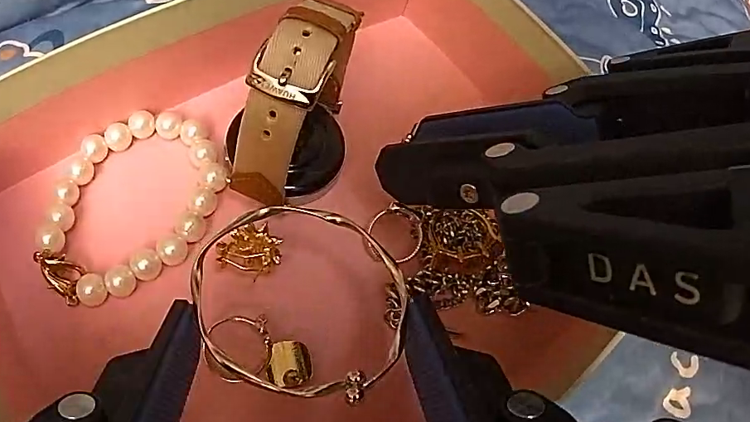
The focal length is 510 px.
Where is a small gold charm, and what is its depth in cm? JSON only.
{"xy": [253, 249], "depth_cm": 15.1}
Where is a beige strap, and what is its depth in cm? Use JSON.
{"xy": [298, 70], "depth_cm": 12.7}
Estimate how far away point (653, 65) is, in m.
0.116
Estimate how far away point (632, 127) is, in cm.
11.3
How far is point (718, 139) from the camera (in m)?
0.064
